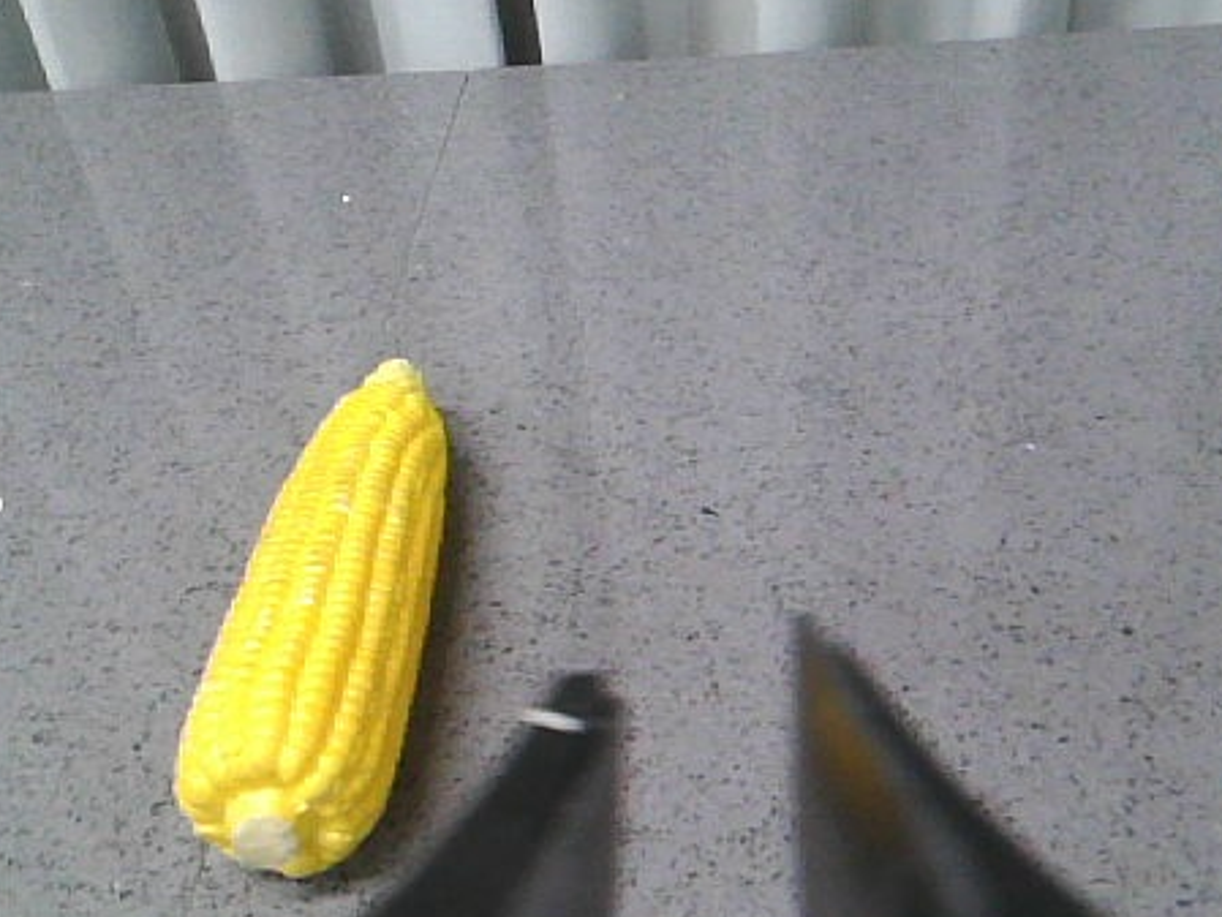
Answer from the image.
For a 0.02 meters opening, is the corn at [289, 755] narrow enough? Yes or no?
No.
